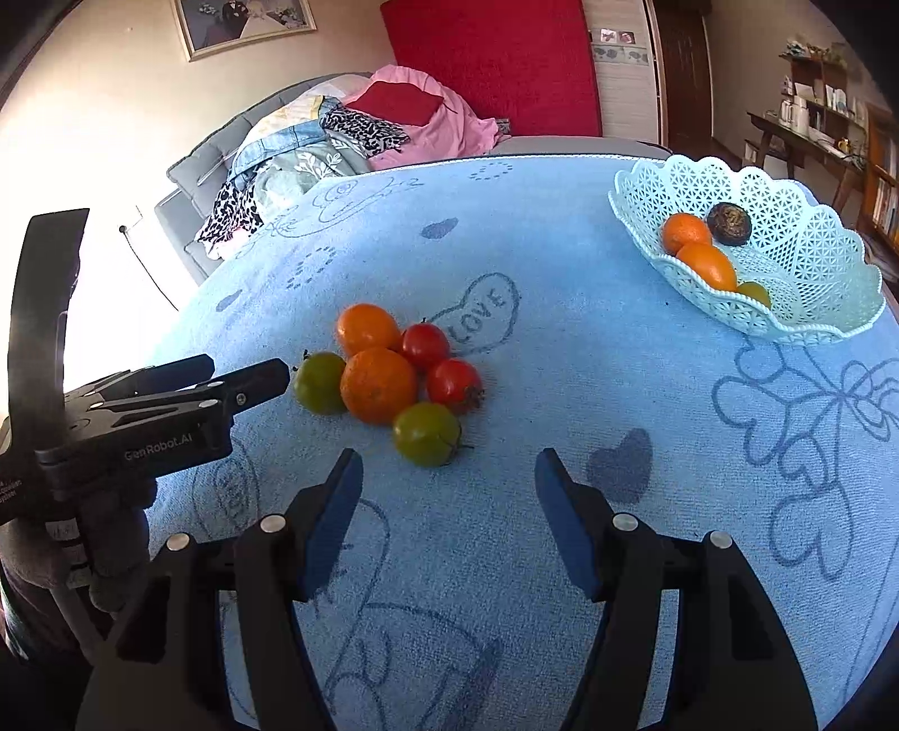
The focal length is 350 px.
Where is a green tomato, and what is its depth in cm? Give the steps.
Location: (426, 430)
Opposite edges: (393, 434), (461, 434)
Apparent size = 461 − 393 = 68 px
Actual size ≈ 2.9 cm
Depth = focal length × actual size / apparent size = 350 × 2.9 / 68 = 14.9 cm
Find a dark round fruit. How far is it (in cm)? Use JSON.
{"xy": [722, 214], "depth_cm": 18.8}
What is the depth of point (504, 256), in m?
0.251
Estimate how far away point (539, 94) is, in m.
2.108
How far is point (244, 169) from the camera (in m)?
0.929
